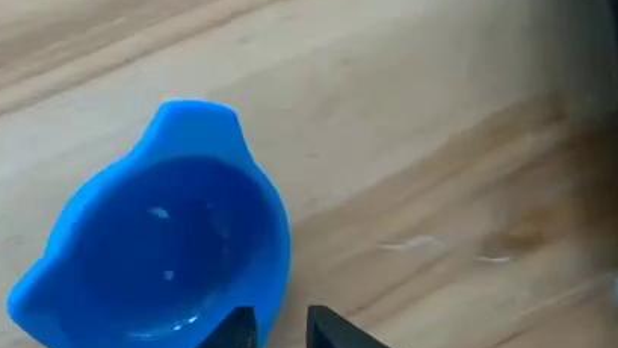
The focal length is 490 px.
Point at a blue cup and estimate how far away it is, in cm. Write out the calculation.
Position in the image: (168, 250)
Edge pixels: (23, 327), (275, 191)
Size in the image = √((275 - 23)² + (327 - 191)²) = 286 px
True size ≈ 5.9 cm
Distance from the camera = focal length × true size / size in the image = 490 × 5.9 / 286 = 10.1 cm
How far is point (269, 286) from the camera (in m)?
0.115
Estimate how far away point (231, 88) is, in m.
0.117
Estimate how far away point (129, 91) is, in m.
0.114
